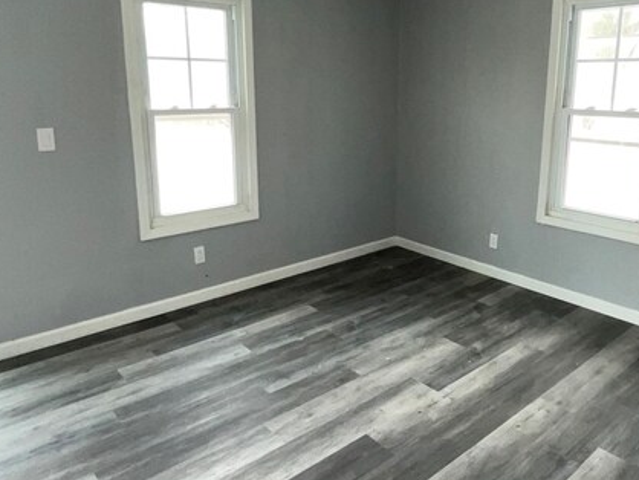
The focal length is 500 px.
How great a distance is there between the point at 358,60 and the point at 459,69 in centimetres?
85

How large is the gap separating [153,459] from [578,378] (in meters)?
2.12

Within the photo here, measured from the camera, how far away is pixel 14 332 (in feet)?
10.3

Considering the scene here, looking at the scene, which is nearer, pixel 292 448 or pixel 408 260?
pixel 292 448

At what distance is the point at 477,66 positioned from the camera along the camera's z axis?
3.75m

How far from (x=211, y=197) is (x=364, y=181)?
4.72ft

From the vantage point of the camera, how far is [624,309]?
10.6ft

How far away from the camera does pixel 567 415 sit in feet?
7.85

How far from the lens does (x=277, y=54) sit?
369cm

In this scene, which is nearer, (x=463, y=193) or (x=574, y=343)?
(x=574, y=343)

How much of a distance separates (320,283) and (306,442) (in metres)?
1.82

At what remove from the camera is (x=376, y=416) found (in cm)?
248

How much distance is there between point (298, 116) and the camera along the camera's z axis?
12.9 feet

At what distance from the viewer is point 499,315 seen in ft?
11.2

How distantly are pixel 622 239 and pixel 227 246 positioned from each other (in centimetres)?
275

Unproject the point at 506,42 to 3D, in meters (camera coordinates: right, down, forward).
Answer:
(1.39, -1.47, 3.50)

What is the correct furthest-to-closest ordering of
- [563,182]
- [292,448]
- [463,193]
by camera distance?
[463,193], [563,182], [292,448]

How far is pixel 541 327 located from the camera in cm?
321

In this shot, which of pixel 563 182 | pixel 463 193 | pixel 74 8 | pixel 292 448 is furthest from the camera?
pixel 463 193

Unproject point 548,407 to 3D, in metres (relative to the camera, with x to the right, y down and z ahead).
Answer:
(1.13, 0.82, 2.46)

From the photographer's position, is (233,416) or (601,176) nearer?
(233,416)

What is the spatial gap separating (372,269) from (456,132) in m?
1.36

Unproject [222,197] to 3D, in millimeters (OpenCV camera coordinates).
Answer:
(-684, -316, 3751)
